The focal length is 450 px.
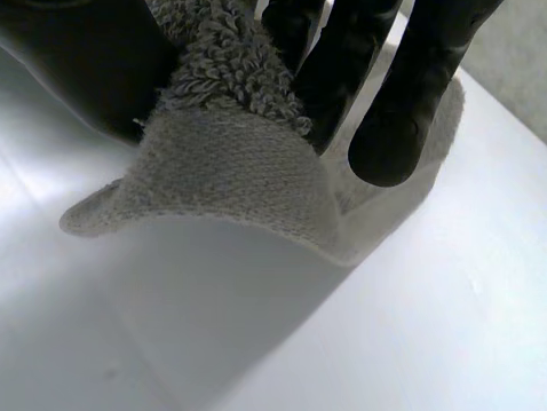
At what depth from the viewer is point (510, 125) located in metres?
0.50

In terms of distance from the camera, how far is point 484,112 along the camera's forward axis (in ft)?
1.60

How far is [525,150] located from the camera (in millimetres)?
474

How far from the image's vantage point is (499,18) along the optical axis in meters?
0.52

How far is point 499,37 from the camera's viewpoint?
527 mm

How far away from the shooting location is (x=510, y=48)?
20.63 inches
